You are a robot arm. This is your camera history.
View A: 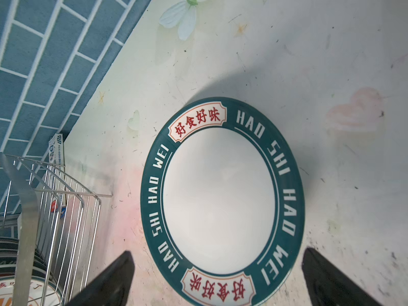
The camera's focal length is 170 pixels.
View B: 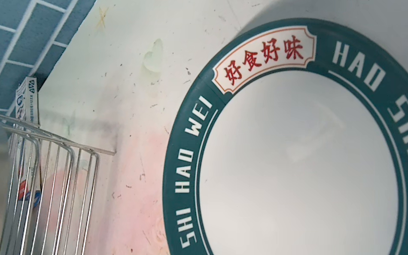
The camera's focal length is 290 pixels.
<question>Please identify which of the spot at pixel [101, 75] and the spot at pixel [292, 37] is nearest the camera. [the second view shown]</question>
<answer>The spot at pixel [292, 37].</answer>
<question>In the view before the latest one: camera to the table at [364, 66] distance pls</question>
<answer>~5.1 in.</answer>
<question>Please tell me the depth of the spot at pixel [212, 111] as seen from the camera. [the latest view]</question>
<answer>~7.9 in.</answer>
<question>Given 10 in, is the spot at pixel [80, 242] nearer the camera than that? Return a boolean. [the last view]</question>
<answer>False</answer>
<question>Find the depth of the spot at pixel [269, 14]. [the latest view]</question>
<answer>~8.4 in.</answer>
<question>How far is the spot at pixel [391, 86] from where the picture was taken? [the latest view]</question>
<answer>~4.5 in.</answer>
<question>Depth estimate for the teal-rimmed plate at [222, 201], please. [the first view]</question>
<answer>~6.9 in.</answer>
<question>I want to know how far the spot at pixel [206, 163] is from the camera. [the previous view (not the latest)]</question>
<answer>~7.6 in.</answer>
